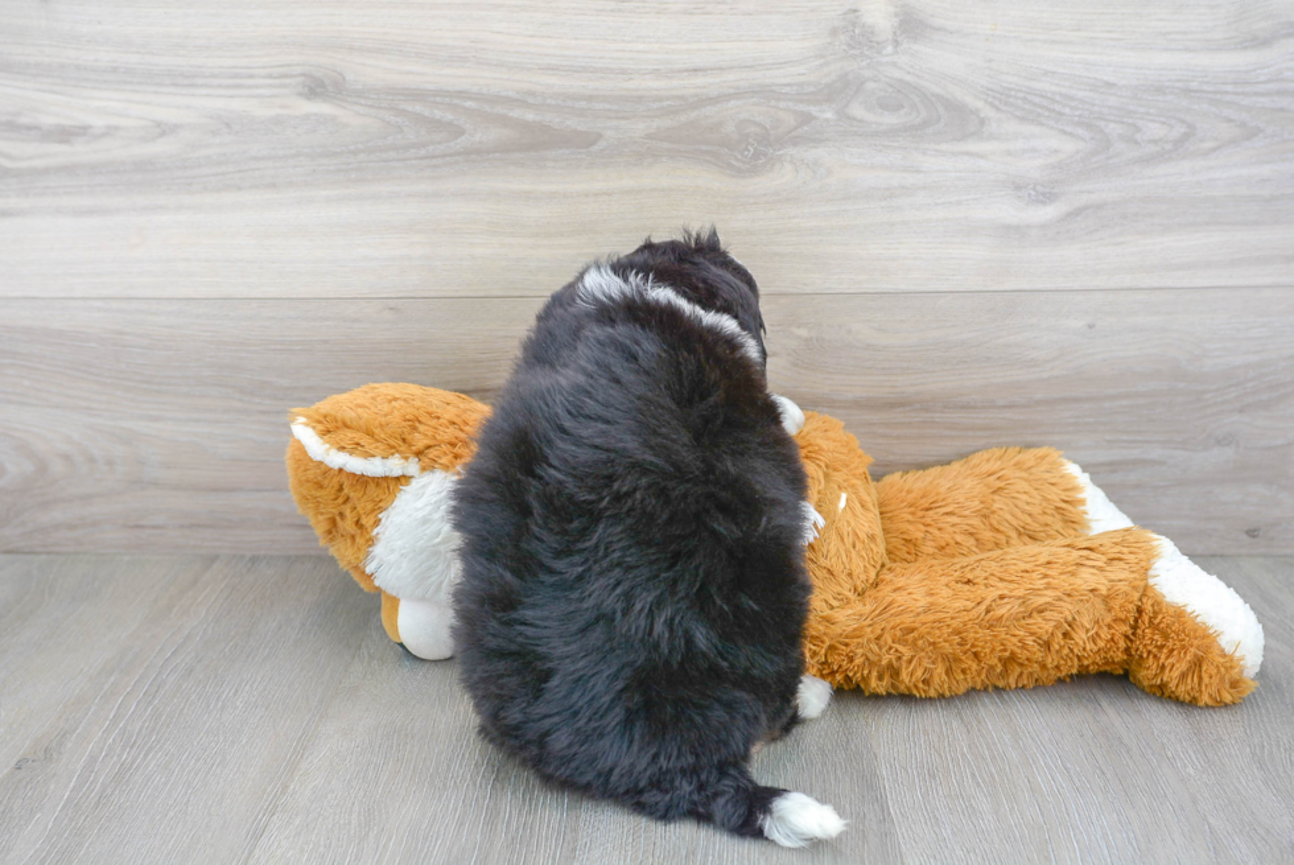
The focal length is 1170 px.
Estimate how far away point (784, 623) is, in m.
0.55
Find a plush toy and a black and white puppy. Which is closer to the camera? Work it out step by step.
Plush toy: at (869, 556), depth ≈ 66.7 cm
Black and white puppy: at (645, 547), depth ≈ 52.8 cm
Comparison: 52.8 < 66.7
Closer to the camera: black and white puppy
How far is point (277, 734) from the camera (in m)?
0.62
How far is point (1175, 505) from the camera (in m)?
0.78
